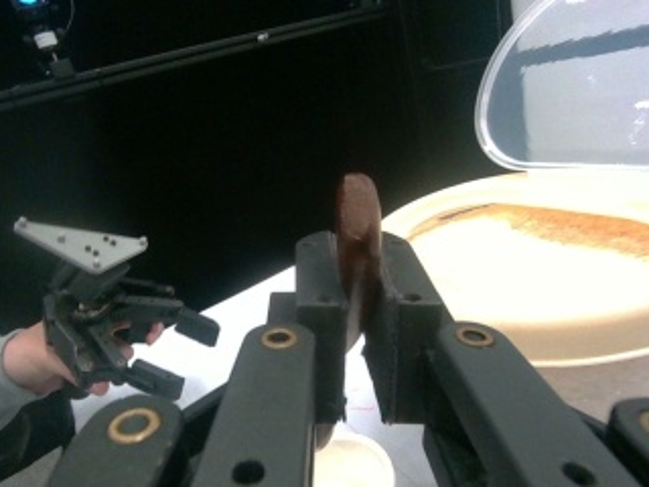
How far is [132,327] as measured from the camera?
0.39 meters

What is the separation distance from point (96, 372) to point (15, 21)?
0.97 m

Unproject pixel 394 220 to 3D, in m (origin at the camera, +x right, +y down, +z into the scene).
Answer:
(0.050, -0.017, 0.321)

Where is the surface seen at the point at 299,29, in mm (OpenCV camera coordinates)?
(-74, -620, 1269)

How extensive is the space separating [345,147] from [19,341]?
4.023ft

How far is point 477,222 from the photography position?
324 millimetres

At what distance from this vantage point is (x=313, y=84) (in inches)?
52.87

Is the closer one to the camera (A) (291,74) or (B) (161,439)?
(B) (161,439)

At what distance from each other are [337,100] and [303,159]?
221 mm

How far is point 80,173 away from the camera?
1.05 m

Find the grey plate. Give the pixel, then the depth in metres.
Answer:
(80, 244), 0.323 metres

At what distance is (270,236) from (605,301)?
1228 millimetres

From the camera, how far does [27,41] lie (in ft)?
3.06

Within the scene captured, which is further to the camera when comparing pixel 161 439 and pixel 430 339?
pixel 430 339

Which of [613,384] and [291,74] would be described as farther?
[291,74]

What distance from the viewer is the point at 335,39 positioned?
4.434 ft

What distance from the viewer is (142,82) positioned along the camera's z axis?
1.07 m

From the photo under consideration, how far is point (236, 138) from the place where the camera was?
1248 millimetres
